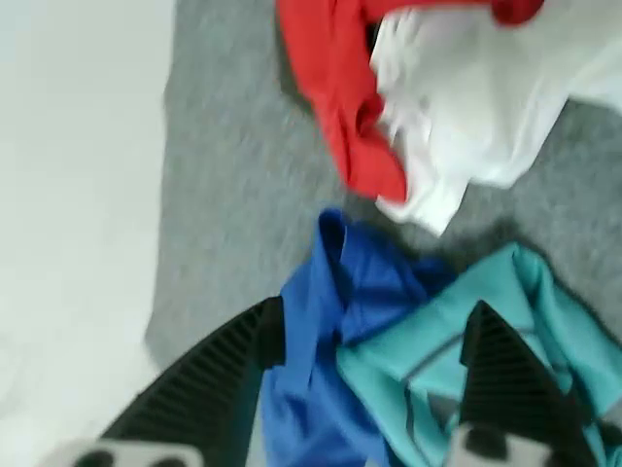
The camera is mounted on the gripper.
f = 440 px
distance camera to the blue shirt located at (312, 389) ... 28.3 cm
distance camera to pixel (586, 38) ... 20.7 cm
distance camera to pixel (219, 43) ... 38.6 cm
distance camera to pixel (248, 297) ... 44.0 cm
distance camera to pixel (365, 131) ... 25.0 cm
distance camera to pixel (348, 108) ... 24.1 cm
